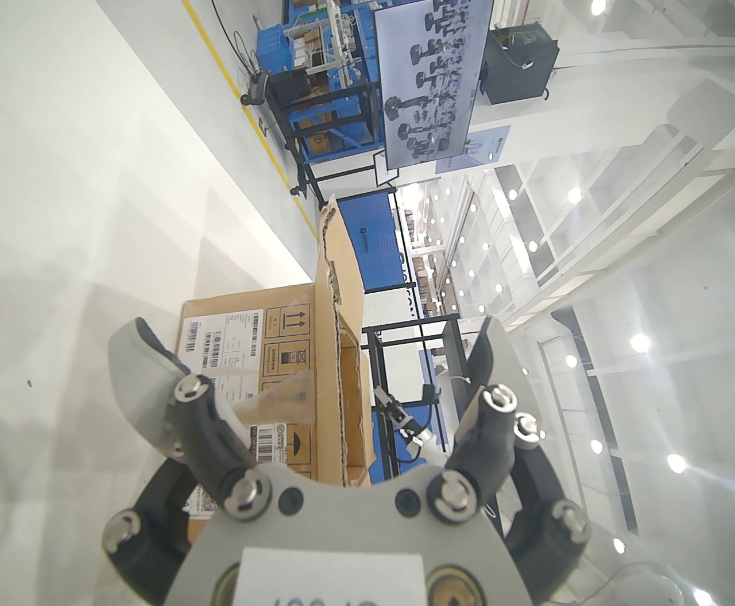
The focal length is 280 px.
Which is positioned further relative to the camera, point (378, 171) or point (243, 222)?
point (378, 171)

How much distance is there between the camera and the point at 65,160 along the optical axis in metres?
0.191

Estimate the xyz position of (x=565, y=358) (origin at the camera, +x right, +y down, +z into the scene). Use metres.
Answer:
(3.931, 0.922, 4.894)

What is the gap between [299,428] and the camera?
0.765 feet

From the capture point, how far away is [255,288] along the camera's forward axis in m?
0.486

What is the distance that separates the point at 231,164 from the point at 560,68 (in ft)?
11.983

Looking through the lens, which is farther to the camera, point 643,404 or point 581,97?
point 643,404

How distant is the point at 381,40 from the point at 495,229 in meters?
4.111

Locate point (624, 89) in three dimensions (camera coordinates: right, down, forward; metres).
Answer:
(2.989, -2.394, 2.649)

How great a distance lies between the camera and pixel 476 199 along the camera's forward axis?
16.697 ft

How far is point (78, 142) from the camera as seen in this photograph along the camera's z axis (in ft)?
0.667

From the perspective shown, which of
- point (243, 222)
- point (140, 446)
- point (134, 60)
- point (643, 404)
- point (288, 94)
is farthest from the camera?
point (643, 404)

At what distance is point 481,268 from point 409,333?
322.7cm

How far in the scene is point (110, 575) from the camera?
0.170 m

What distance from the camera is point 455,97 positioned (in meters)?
2.273

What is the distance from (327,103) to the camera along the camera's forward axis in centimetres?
257.2

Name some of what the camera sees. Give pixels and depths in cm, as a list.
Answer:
- box (286,322): 27.5 cm

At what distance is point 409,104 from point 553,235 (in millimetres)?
3662
